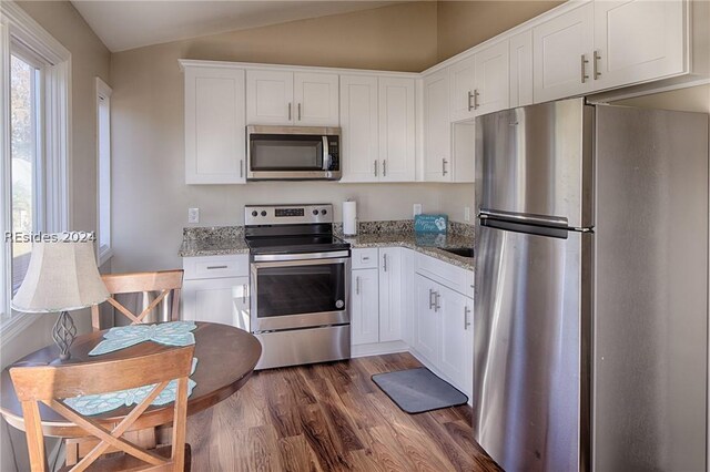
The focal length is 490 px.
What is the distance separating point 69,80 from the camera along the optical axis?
264 centimetres

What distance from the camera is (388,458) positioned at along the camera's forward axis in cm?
245

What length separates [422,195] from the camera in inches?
177

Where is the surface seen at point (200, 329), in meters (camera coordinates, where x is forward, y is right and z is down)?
(2.08, -0.66, 0.40)

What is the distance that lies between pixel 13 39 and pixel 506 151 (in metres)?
2.16

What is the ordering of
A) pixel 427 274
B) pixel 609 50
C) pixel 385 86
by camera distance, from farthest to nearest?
1. pixel 385 86
2. pixel 427 274
3. pixel 609 50

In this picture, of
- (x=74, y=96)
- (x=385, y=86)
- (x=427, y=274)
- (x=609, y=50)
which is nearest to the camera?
(x=609, y=50)

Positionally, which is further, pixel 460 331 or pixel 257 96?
pixel 257 96

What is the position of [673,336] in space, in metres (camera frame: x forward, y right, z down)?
(1.97, 1.29, 0.41)

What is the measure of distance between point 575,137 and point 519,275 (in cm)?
61

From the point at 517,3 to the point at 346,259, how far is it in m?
2.15

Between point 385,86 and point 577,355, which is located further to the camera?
point 385,86

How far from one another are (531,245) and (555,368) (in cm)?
49

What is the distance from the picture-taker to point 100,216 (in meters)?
3.57

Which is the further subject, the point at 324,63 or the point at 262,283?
the point at 324,63

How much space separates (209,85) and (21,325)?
7.21ft

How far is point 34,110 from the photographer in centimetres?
243

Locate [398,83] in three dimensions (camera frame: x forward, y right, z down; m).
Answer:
(4.04, 0.36, -1.27)

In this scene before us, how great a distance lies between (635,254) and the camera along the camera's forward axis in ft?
6.11

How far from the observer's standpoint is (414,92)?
408cm

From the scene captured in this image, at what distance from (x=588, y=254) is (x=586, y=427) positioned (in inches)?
25.8

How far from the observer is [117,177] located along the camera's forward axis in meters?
3.74

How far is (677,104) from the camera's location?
7.09ft
